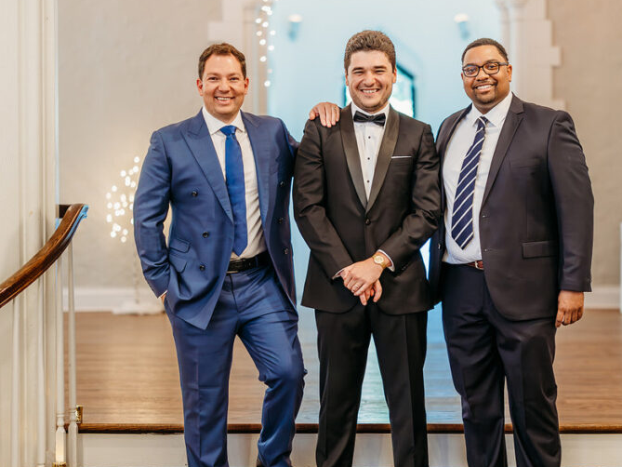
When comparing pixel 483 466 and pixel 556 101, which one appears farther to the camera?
pixel 556 101

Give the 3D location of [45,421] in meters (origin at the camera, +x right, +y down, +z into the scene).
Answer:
(-1.05, 0.74, 3.50)

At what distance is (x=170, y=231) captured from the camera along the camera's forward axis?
331cm

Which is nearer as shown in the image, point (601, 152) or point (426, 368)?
point (426, 368)

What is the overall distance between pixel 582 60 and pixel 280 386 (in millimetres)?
5777

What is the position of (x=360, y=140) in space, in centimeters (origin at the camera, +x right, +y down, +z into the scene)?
(17, -33, 308)

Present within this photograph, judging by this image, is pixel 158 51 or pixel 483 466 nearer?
pixel 483 466

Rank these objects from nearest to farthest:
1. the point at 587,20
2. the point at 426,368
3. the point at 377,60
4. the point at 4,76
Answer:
the point at 377,60
the point at 4,76
the point at 426,368
the point at 587,20

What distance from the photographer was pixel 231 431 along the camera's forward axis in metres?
3.60

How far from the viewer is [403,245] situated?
2.96m

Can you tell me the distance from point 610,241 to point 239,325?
221 inches

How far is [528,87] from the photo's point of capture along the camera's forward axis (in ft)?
26.0

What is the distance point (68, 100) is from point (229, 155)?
514cm

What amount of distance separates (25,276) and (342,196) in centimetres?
125

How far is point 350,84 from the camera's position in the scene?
303 cm

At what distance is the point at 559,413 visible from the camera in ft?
12.4

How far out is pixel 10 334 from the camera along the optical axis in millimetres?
3529

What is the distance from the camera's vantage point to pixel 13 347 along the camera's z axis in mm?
3416

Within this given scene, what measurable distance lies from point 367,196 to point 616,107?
18.5ft

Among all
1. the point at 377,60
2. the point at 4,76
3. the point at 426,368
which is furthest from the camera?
the point at 426,368

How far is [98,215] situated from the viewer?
789 centimetres

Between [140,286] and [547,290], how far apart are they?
5.50 m

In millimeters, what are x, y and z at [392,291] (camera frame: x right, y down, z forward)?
(282, 200, 2995)
